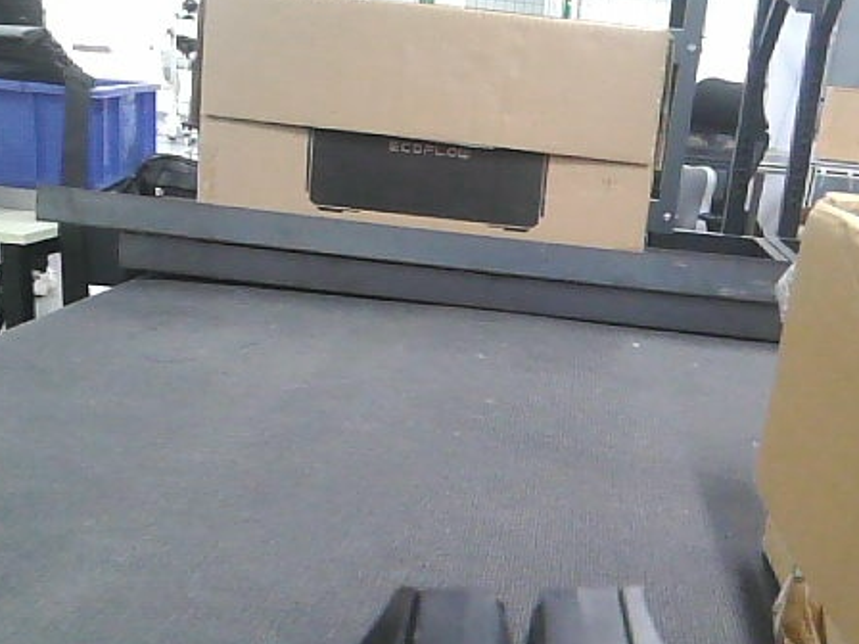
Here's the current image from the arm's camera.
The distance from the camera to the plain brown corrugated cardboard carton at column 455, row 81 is 101 cm.
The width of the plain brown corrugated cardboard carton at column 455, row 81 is 22 cm.
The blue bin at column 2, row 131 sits 151 cm from the camera.
